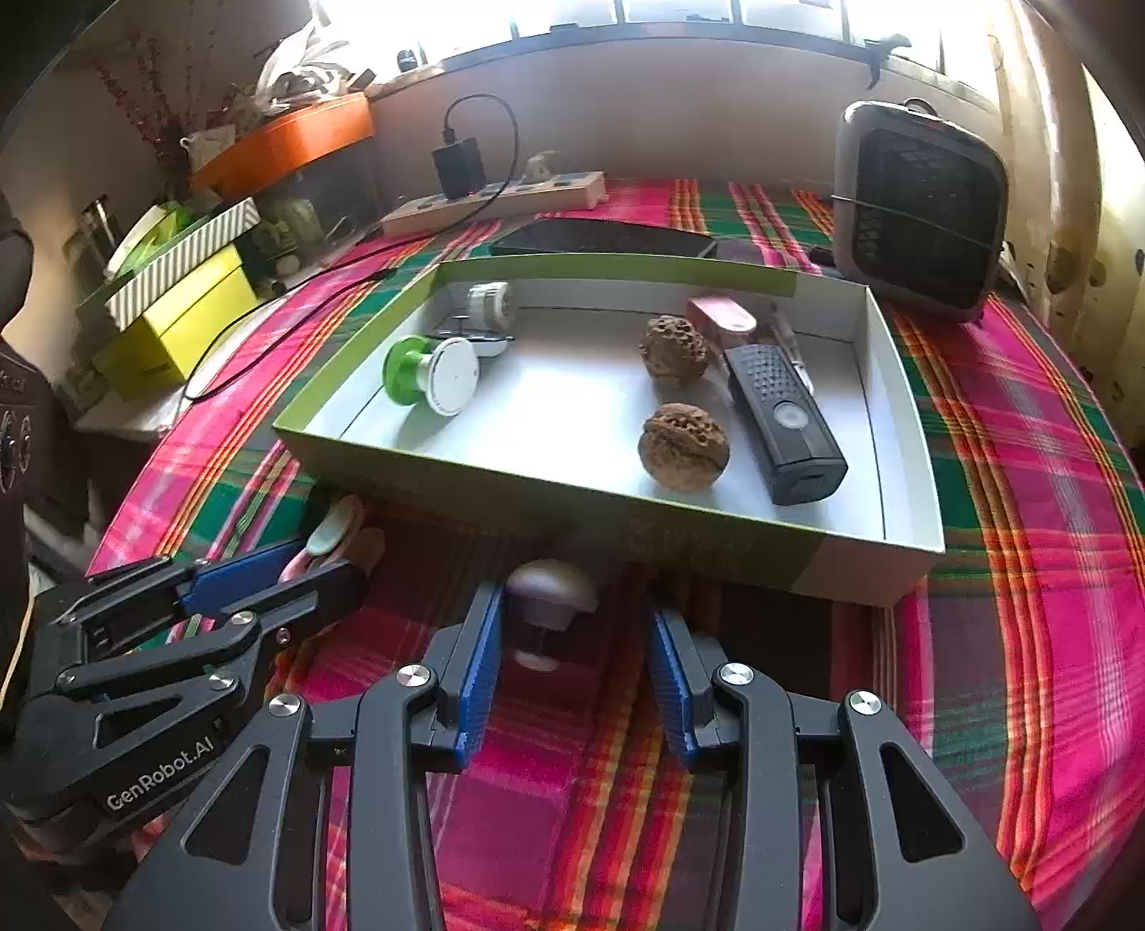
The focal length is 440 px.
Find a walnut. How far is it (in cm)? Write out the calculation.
Position in the image: (685, 450)
Endpoints: (651, 416), (715, 480)
Span in the image = sqrt((715 - 651)**2 + (480 - 416)**2) = 91 px
Physical span ~ 2.9 cm
Depth = focal length * physical span / span in the image = 440 * 2.9 / 91 = 14.0 cm
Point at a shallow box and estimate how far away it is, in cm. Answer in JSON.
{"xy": [538, 454], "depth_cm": 17.3}
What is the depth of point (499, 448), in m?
0.18
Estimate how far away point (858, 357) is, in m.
0.18
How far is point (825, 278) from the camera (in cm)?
17.3
